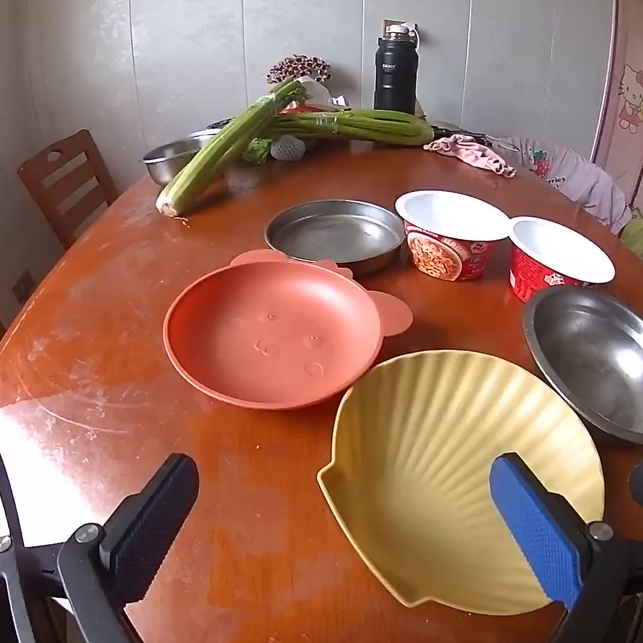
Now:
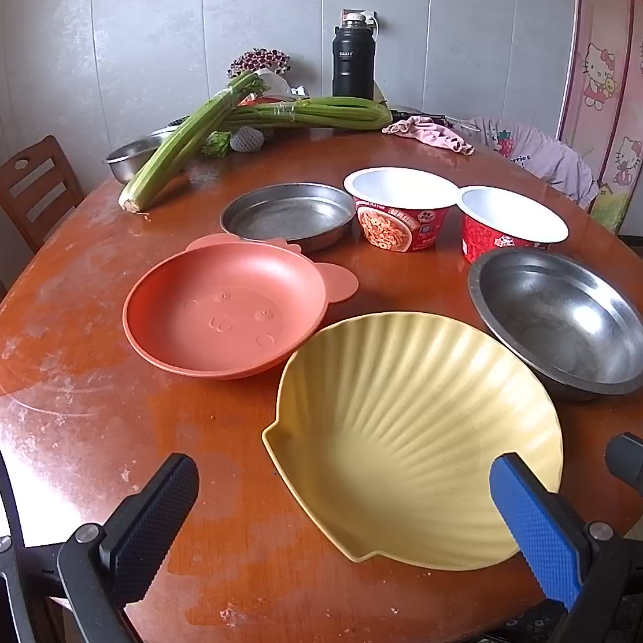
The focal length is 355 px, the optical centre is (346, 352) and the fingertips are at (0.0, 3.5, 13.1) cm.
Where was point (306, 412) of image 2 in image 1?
[360, 452]
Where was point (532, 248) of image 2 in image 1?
[581, 288]
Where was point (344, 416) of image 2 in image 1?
[396, 457]
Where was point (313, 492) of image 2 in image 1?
[365, 535]
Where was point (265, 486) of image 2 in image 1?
[312, 523]
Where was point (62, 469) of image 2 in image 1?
[93, 487]
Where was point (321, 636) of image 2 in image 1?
out of view
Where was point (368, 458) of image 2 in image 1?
[419, 500]
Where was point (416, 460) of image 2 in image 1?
[464, 503]
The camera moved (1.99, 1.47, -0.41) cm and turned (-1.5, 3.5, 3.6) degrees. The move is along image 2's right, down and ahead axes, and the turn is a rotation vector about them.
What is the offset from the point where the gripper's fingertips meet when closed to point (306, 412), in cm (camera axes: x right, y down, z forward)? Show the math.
In image 1: (360, 452)
Lens distortion: small
Without the rotation = (360, 452) rotated by (1.5, -3.5, -3.6) degrees = (344, 442)
Parallax in x = 344 - 306 = 38 px
Pixels from centre = 344 - 346 = -2 px
Depth = (focal length · move right - pixels from centre · move ahead) / parallax = (355 · 1.99 - (-2) · (-0.41)) / 38 = (706.45 - 0.82) / 38 = 705.63 / 38 = 18.6 cm
Right of the camera = (x - centre x) · depth / focal length = (306 - 346) · 18.6 / 355 = -2.1 cm
Down from the camera = (y - centre y) · depth / focal length = (412 - 352) · 18.6 / 355 = 3.1 cm
From the fingertips = (right, down, depth) - fingertips = (-2.1, 3.1, 18.6) - (0.0, 3.5, 13.1) = (-2.1, -0.4, 5.5) cm
Would closing now pinch that exact spot? no
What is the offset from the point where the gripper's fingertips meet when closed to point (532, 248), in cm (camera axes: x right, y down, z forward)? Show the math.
In image 1: (581, 288)
Lens distortion: large, but it mostly cancels out here
Without the rotation = (581, 288) rotated by (1.5, -3.5, -3.6) degrees = (548, 267)
Parallax in y = 267 - 248 = 19 px
Pixels from centre = 267 - 352 = -85 px
Depth = (focal length · move down - pixels from centre · move ahead) / parallax = (355 · 1.47 - (-85) · (-0.41)) / 19 = (521.85 - 34.85) / 19 = 487 / 19 = 25.6 cm
Right of the camera ≈ 15.4 cm
Down from the camera ≈ -8.6 cm
From the fingertips = (right, down, depth) - fingertips = (15.4, -8.6, 25.6) - (0.0, 3.5, 13.1) = (15.4, -12.1, 12.5) cm
Would closing now pinch that exact spot? no
